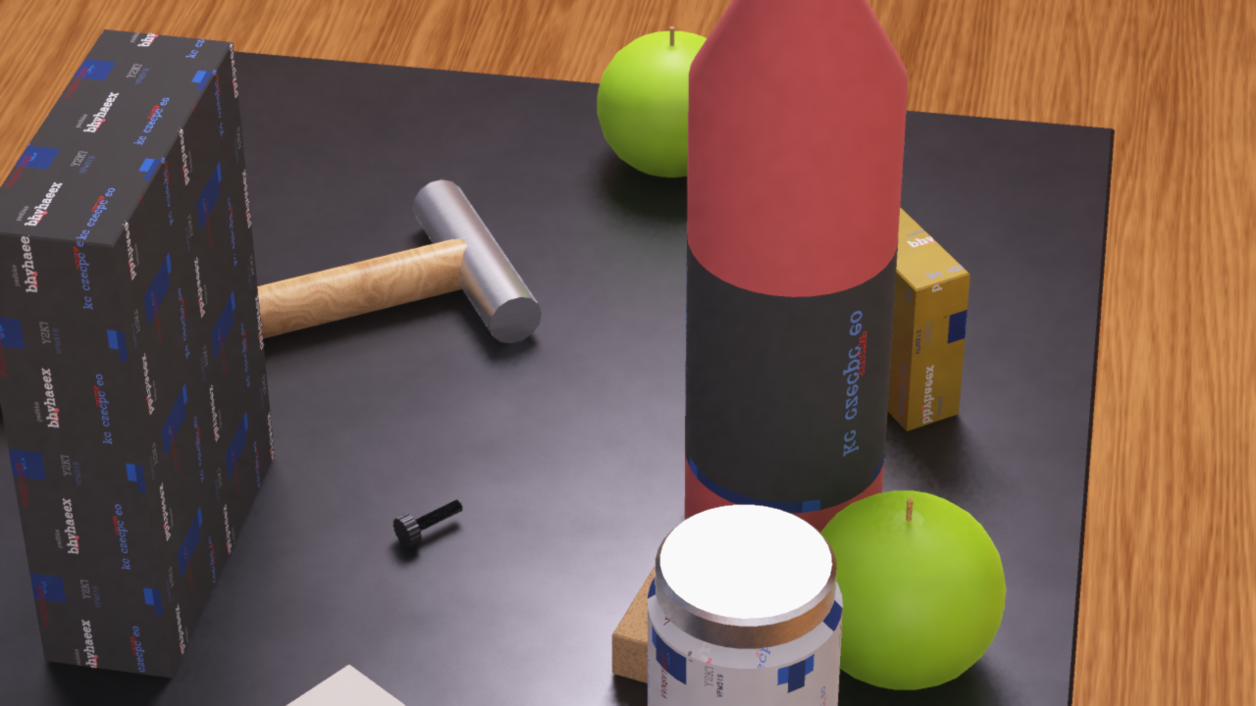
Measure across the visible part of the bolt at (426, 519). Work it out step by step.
True size ~ 3.3 cm
Endpoints: (396, 535), (460, 503)
Size in pixels = sqrt((460 - 396)**2 + (535 - 503)**2) = 72 px
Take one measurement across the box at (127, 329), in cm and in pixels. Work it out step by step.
True size ~ 26.8 cm
Endpoints: (98, 39), (162, 676)
Size in pixels = sqrt((162 - 98)**2 + (676 - 39)**2) = 640 px
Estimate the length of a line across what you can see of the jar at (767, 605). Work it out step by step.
True size ~ 7.1 cm
Endpoints: (648, 605), (842, 605)
Size in pixels = 842 - 648 = 194 px
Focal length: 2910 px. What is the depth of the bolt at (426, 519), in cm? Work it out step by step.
Distance from the camera = focal length * true size / size in pixels = 2910 * 3.3 / 72 = 133.4 cm
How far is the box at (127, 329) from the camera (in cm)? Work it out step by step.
Distance from the camera = focal length * true size / size in pixels = 2910 * 26.8 / 640 = 121.9 cm
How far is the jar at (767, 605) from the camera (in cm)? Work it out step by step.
Distance from the camera = focal length * true size / size in pixels = 2910 * 7.1 / 194 = 106.5 cm
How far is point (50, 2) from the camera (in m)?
2.880
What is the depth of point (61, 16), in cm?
285.9
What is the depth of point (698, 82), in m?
1.157
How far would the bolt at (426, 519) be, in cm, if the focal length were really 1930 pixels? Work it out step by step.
Distance from the camera = focal length * true size / size in pixels = 1930 * 3.3 / 72 = 88.5 cm
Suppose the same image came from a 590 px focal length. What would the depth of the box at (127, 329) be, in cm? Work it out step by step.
Distance from the camera = focal length * true size / size in pixels = 590 * 26.8 / 640 = 24.7 cm
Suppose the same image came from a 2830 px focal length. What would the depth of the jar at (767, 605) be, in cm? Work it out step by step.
Distance from the camera = focal length * true size / size in pixels = 2830 * 7.1 / 194 = 103.6 cm
